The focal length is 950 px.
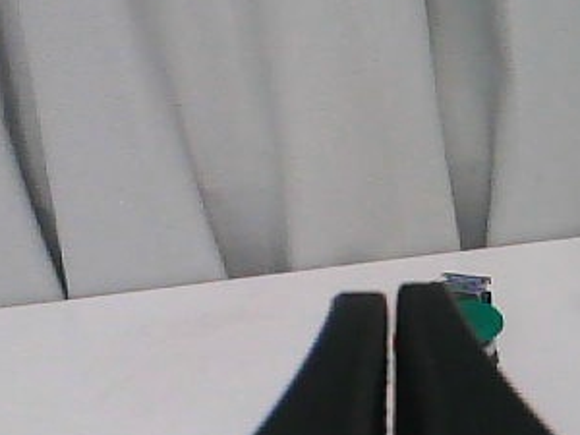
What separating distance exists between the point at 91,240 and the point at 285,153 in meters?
0.148

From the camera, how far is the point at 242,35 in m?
0.633

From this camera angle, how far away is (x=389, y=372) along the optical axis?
100 millimetres

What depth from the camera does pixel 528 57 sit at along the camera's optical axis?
23.78 inches

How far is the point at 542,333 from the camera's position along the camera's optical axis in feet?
1.846

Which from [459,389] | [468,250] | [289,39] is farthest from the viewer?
[468,250]

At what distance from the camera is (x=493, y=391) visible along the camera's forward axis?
8.8 cm

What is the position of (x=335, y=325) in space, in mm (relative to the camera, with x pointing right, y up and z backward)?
(5, -12, -107)

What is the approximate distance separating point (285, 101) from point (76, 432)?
0.236m

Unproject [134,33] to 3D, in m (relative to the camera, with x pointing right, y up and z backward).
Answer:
(-0.099, 0.118, -0.618)

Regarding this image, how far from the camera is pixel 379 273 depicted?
671mm

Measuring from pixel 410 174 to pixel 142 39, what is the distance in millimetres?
202

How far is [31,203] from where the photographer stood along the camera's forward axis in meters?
0.691

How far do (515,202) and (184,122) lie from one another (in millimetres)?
237

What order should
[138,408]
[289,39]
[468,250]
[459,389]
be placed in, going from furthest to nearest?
[468,250]
[289,39]
[138,408]
[459,389]

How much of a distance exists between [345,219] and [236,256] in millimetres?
89

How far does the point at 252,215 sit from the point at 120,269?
9.8 centimetres

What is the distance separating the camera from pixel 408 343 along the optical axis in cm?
10.1

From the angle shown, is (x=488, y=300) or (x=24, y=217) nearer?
(x=488, y=300)

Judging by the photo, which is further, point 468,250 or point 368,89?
point 468,250

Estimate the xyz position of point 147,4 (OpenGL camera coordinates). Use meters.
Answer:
(-0.092, 0.138, -0.620)

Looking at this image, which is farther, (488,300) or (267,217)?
(267,217)

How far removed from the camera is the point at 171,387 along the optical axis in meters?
0.582
